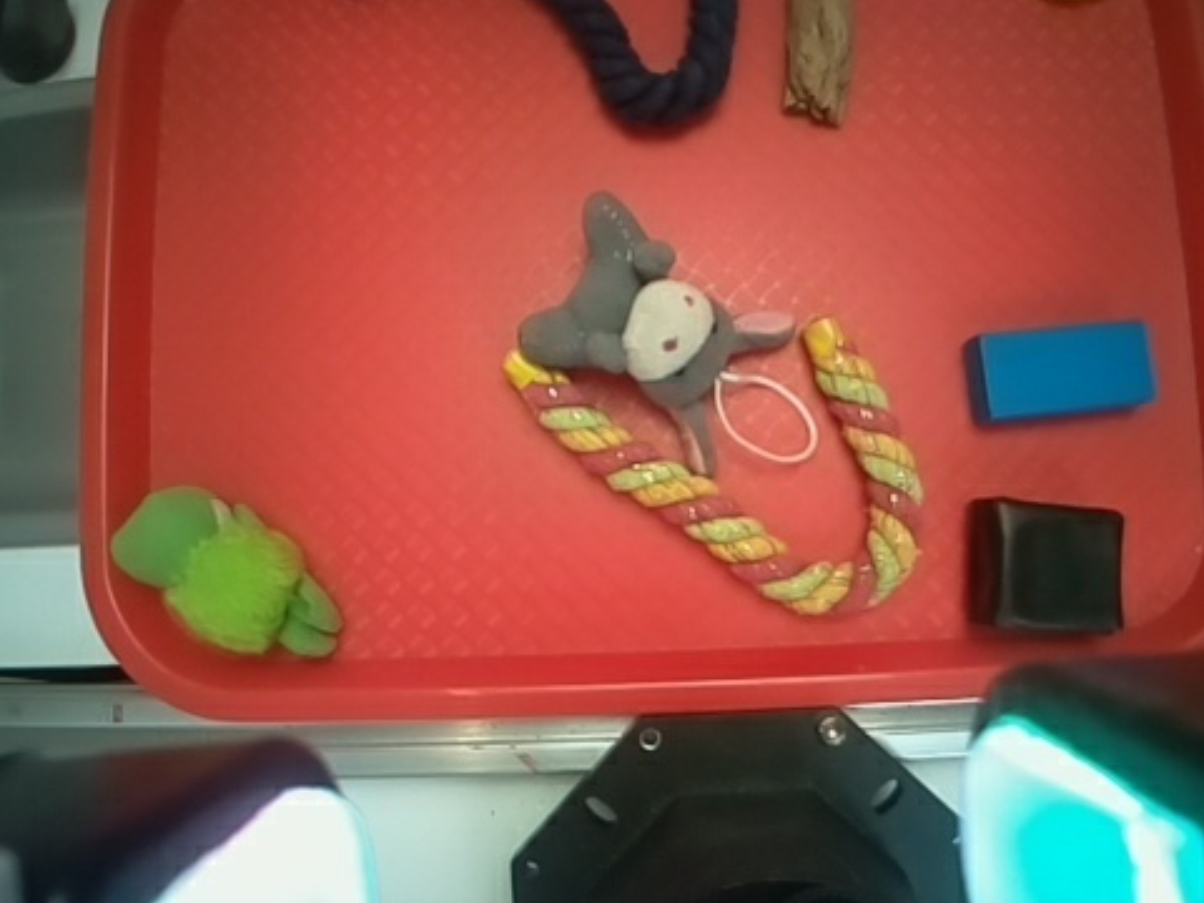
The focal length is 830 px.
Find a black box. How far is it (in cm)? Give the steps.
Location: (1044, 568)
Opposite edges: (1045, 505), (1045, 630)
Span in the image = 630 - 505 = 125 px
True span ≈ 4.5 cm
Distance from the camera = focal length × true span / span in the image = 830 × 4.5 / 125 = 29.9 cm
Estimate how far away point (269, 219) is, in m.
0.314
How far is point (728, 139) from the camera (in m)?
0.323
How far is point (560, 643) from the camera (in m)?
0.306
